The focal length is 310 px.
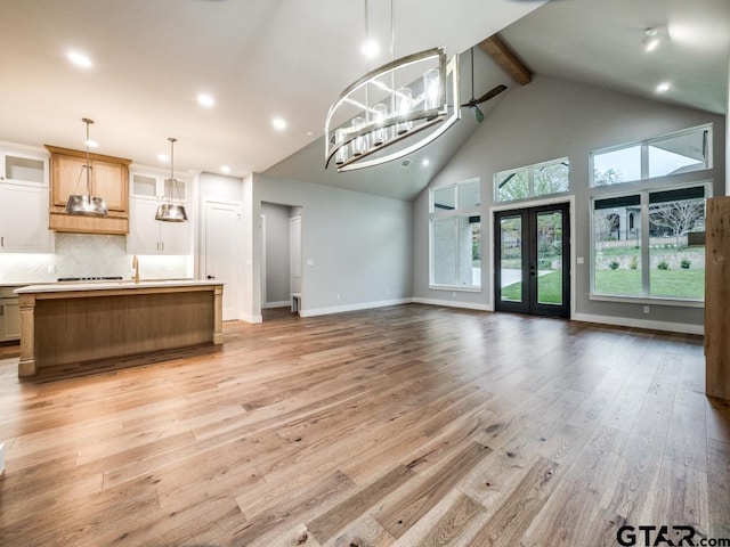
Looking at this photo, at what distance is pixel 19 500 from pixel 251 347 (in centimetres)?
291

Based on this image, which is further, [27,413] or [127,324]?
[127,324]

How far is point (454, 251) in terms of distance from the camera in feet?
27.5

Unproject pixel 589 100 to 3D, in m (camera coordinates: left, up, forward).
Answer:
(-4.31, 3.32, 5.91)

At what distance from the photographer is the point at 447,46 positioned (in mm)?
2926

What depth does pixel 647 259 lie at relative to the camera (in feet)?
17.6

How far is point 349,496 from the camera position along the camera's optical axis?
155 cm

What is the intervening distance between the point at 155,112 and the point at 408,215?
21.9ft

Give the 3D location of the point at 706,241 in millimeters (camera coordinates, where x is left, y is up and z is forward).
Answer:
(-3021, 287, 2717)

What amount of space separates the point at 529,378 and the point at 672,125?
524cm

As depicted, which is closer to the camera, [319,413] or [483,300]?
[319,413]

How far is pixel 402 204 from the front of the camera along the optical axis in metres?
9.07

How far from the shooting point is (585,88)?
5.95m

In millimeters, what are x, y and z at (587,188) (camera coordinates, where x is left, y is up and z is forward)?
(-4357, 1660, 6004)

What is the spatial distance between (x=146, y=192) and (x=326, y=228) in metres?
3.66

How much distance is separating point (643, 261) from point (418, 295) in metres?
5.16

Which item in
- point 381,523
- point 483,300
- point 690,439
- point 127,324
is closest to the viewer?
point 381,523

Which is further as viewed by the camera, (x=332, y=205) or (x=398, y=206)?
(x=398, y=206)

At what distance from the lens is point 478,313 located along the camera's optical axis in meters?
7.10

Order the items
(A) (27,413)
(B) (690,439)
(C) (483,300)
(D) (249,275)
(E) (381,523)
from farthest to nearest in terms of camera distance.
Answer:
(C) (483,300), (D) (249,275), (A) (27,413), (B) (690,439), (E) (381,523)

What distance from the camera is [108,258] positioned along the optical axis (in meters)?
5.68

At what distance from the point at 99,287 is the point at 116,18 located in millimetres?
2780

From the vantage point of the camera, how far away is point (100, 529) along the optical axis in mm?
1354
